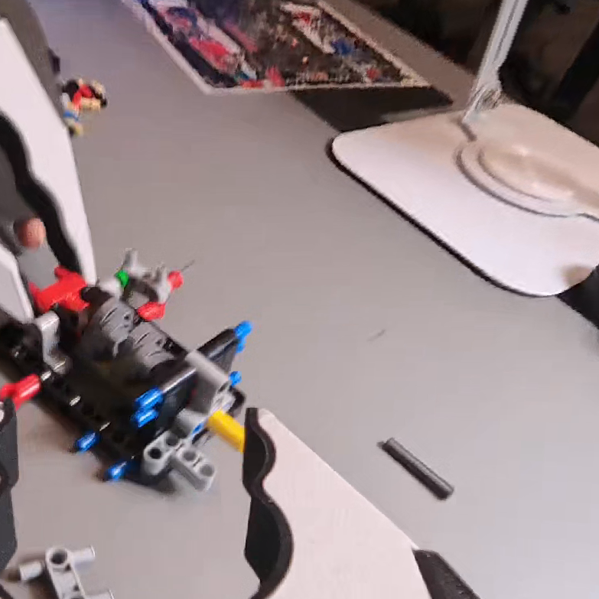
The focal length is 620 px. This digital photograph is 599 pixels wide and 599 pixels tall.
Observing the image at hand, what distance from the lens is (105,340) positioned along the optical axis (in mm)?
214

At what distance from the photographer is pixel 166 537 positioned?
190 millimetres

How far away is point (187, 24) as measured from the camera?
54.9 cm

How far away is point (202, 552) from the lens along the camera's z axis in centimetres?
19.1
